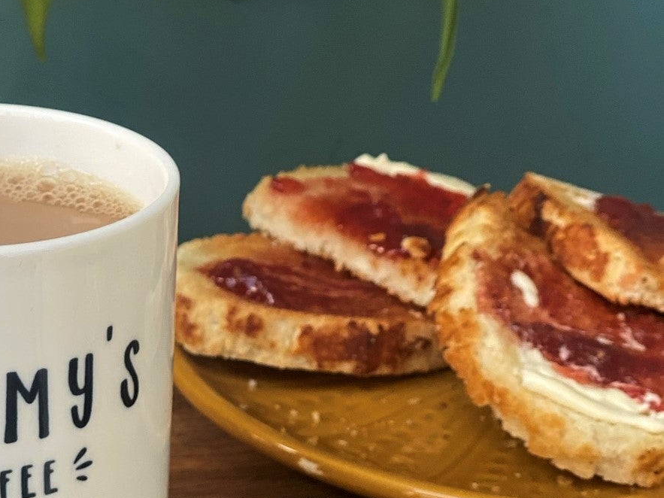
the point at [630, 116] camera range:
0.732m
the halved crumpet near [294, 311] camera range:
0.538m
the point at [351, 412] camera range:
0.517m
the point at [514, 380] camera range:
0.492m
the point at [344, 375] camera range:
0.540m
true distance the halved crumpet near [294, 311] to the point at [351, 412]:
0.034m
